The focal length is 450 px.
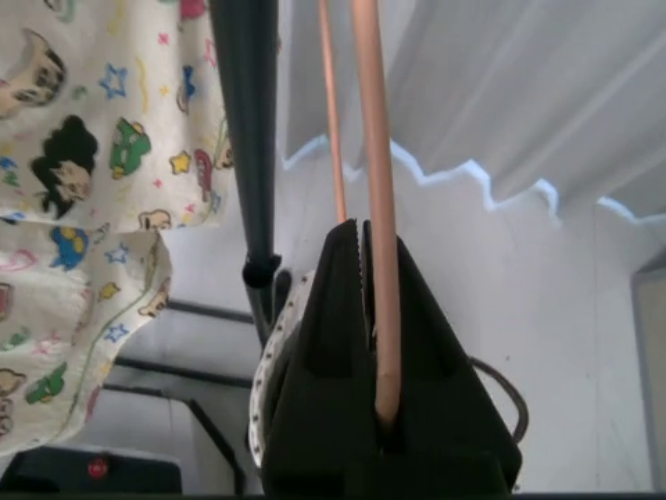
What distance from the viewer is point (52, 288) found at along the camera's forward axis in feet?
1.00

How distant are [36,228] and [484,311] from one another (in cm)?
105.7

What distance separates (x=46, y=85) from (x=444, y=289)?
1031 millimetres

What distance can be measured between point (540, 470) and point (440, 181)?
29.57 inches

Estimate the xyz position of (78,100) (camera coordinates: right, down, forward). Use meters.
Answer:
(-0.160, -0.094, 0.275)

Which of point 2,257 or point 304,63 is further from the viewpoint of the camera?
point 304,63

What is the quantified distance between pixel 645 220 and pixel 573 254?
0.25 m

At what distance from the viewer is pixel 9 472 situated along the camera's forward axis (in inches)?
35.23

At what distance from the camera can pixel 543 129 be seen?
39.87 inches

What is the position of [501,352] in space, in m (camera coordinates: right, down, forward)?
(0.418, 0.253, 1.122)

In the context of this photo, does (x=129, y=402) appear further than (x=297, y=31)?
Yes

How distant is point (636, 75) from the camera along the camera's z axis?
839mm

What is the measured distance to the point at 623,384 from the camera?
1127mm

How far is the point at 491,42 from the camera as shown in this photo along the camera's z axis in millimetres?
812

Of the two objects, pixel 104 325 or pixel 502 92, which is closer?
pixel 104 325

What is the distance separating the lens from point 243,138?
0.725 feet

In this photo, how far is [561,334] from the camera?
1.15 metres

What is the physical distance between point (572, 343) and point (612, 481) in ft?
1.06

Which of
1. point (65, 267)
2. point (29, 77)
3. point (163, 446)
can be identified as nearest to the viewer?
point (29, 77)

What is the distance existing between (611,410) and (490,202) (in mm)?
598

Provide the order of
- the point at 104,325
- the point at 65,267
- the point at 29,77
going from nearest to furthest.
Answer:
the point at 29,77 < the point at 65,267 < the point at 104,325

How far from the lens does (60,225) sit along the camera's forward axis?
0.939ft

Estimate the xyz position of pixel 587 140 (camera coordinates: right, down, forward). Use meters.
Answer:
(0.583, -0.250, 1.034)
